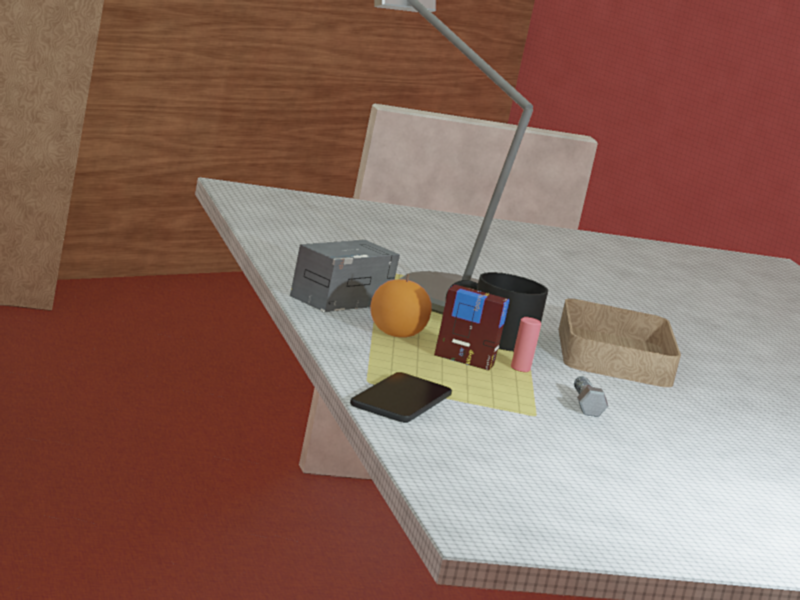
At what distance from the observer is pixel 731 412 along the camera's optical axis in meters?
2.696

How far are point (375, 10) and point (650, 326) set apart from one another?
9.688 feet

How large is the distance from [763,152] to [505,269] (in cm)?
259.5

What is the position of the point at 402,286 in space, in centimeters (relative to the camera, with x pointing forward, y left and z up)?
(268.7, -0.3, 1.7)

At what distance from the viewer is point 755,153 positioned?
5629mm

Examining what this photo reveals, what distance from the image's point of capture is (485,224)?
287.4 cm

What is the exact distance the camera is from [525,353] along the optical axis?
2.669 metres

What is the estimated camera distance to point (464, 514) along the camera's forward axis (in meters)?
2.163

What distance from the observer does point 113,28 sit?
5159 mm

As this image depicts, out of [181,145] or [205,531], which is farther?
[181,145]

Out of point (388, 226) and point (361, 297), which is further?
point (388, 226)

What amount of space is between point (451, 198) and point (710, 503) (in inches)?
77.11

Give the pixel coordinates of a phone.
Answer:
[401,397]

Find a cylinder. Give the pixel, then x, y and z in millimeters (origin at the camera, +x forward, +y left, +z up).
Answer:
[525,344], at (2666, -154, -55)

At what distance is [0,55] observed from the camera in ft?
15.838

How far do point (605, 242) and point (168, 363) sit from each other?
1.640 metres

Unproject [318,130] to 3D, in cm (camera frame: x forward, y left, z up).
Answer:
(573.4, 21.6, 44.9)

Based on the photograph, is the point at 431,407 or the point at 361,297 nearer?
the point at 431,407

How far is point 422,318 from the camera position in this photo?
2.687 m
